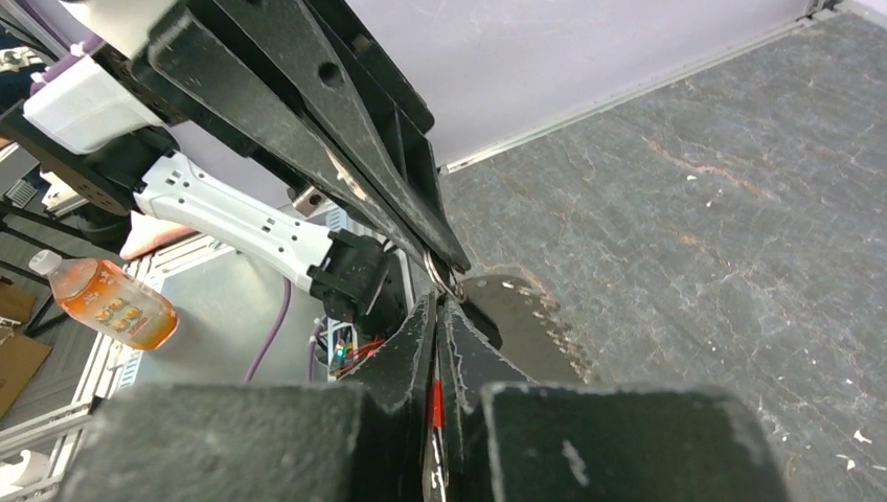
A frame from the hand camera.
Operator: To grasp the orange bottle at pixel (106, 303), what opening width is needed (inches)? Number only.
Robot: 3.6
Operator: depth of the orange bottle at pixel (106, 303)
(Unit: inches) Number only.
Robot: 24.6
